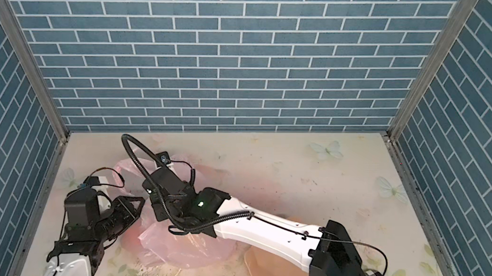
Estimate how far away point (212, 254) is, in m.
0.86
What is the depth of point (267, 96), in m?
1.15
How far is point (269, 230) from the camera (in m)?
0.57
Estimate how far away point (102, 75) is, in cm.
108.6
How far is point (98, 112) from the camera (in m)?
1.21
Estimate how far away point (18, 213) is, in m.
1.00
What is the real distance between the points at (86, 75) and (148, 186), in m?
0.62
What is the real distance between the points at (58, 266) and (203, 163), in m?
0.64
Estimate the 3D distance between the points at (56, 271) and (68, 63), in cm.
71.2
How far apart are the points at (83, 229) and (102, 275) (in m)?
0.29
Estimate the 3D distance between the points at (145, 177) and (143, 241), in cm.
22.6
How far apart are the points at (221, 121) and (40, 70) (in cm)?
60.2
